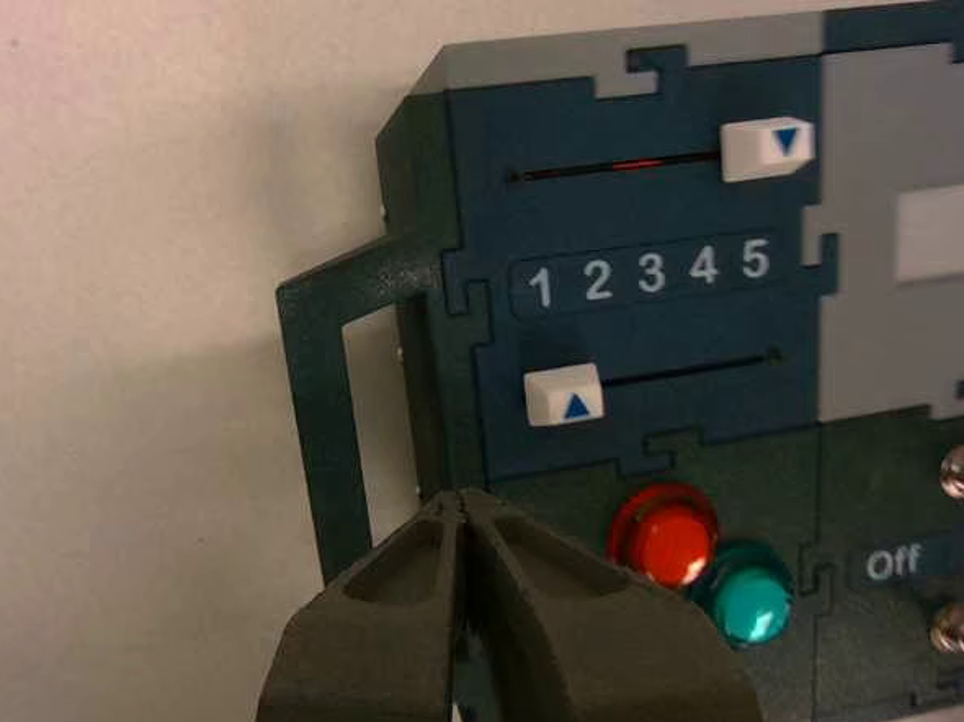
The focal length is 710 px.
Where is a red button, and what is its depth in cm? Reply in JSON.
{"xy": [664, 531], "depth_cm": 19.8}
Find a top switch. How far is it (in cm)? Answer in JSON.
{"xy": [765, 146], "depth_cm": 17.4}
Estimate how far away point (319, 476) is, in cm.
19.2
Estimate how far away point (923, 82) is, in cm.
18.8
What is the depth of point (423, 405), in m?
0.21
